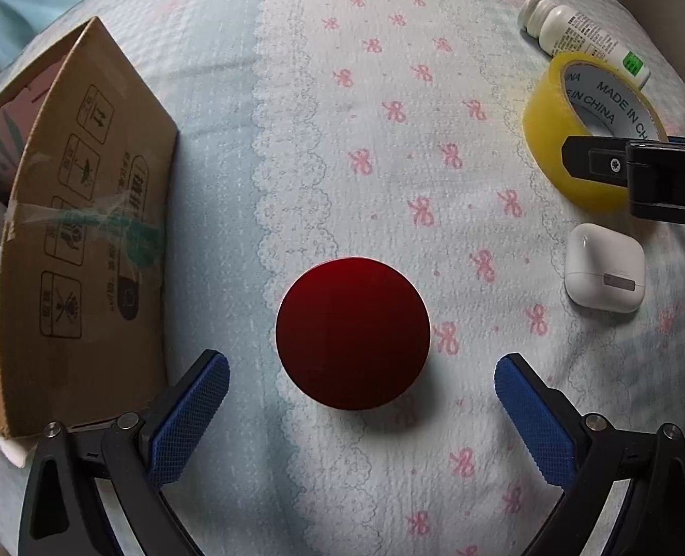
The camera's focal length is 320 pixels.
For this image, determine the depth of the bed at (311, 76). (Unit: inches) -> 6.5 in
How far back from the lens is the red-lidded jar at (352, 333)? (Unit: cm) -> 10.4 cm
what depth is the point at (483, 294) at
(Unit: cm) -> 13.8 cm
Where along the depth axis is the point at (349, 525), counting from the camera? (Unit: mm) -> 118 mm
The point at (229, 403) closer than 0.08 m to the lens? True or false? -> false
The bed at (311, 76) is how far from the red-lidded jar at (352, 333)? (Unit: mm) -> 155 mm
